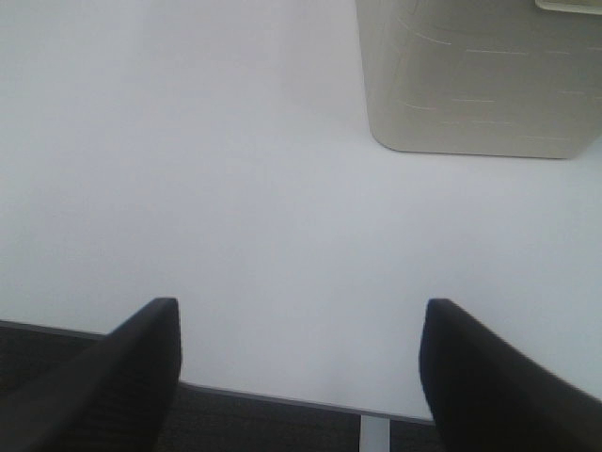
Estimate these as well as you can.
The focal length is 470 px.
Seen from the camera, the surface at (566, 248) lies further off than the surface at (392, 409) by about 8 cm.
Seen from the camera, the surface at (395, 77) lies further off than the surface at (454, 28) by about 6 cm.
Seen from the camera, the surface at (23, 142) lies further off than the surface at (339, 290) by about 7 cm.
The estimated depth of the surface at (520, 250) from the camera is 38 cm.
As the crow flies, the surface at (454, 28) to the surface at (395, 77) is 7 cm.
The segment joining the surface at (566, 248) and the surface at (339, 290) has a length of 19 cm.
